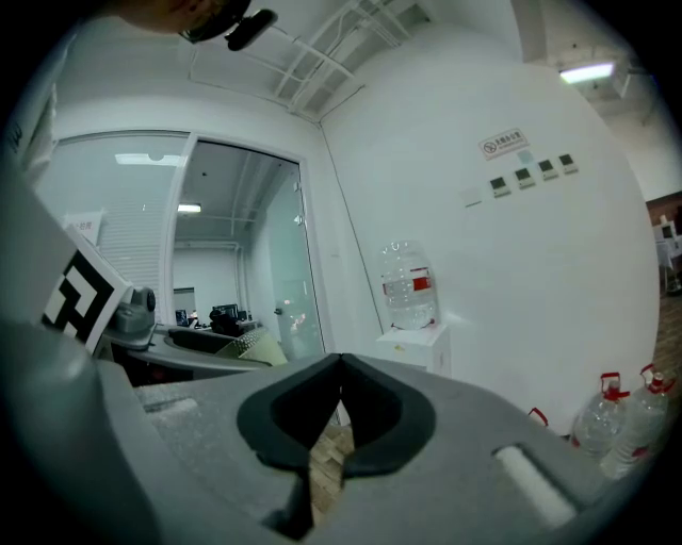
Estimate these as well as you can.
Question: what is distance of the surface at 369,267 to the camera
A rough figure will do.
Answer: about 1.2 m

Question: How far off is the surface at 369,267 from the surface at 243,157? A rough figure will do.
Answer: about 3.0 m

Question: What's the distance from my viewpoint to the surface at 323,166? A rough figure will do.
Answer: about 1.5 m

